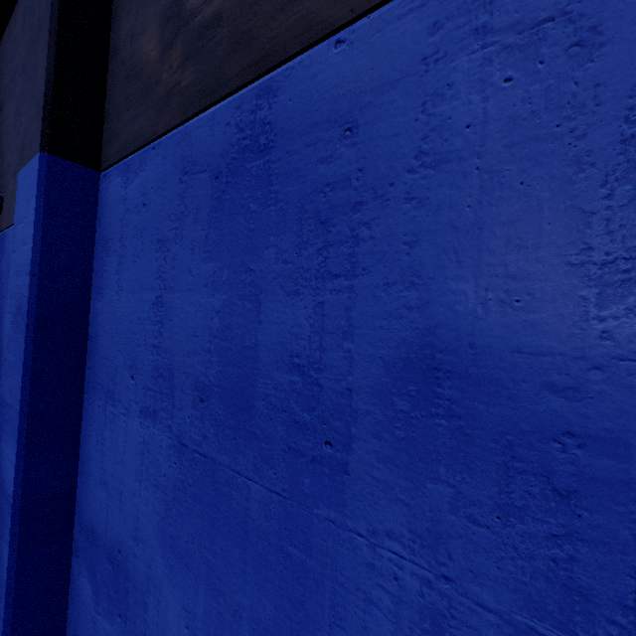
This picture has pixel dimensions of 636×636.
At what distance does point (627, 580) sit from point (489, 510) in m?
0.36

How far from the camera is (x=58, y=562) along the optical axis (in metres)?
3.30

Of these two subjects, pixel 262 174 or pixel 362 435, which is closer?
pixel 362 435

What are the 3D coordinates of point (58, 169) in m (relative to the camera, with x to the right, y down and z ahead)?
(-2.59, -1.48, 3.17)

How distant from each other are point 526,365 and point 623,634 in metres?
0.78

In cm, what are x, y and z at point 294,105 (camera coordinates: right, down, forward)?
(-13, -118, 178)

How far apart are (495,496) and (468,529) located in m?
0.17

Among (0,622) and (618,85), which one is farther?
(0,622)

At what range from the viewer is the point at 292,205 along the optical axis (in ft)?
5.73

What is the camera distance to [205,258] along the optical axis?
2.21 m

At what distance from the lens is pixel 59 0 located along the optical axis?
313 cm

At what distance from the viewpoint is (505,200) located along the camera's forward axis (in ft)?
3.72

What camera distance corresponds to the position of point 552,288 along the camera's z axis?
1.04 meters

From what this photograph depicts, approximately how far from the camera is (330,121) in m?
1.62

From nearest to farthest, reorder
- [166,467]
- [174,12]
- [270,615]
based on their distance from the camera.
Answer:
[270,615], [166,467], [174,12]

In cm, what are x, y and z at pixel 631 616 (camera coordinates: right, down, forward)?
(88, 84, 89)

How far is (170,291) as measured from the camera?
2467 mm

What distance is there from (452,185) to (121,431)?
125 inches

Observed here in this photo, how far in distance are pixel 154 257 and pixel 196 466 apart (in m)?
1.67

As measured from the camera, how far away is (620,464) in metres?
0.92

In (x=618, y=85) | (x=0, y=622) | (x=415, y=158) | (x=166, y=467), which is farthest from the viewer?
(x=0, y=622)

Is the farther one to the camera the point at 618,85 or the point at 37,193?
the point at 37,193

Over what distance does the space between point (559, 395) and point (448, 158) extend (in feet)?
3.10
